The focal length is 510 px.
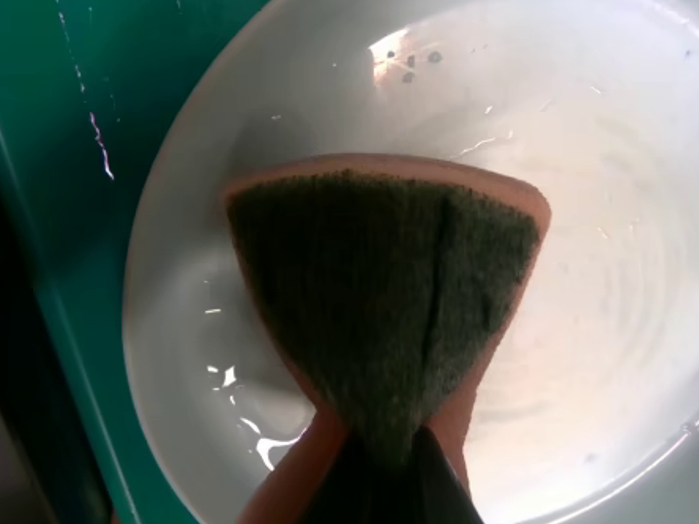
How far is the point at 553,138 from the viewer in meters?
0.122

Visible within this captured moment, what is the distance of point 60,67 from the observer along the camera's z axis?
10.9 cm

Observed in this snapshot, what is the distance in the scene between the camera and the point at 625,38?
0.371 feet

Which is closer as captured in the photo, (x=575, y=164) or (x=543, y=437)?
(x=575, y=164)

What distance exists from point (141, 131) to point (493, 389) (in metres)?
0.113

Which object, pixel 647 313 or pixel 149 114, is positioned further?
pixel 647 313

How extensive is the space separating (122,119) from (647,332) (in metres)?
0.149

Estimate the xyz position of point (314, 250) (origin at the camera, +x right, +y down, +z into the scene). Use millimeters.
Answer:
(-5, -2, 83)

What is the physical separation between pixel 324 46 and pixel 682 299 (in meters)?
0.121

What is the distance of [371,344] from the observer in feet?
0.252

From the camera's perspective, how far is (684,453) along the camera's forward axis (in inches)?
6.39

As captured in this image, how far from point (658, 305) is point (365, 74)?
0.346 ft

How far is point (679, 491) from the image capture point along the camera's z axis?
0.164 metres

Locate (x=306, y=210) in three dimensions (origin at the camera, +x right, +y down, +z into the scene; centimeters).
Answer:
(-0.7, -0.8, 8.6)

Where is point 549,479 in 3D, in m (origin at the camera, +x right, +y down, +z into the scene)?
(0.065, 0.071, 0.161)

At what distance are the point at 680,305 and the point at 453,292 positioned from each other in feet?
0.329

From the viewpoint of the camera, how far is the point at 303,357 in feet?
0.267

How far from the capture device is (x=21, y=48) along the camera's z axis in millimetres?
107

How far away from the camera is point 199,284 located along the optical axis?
11.0 centimetres

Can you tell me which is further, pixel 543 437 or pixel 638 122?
pixel 543 437

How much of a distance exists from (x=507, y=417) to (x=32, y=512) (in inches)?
5.35
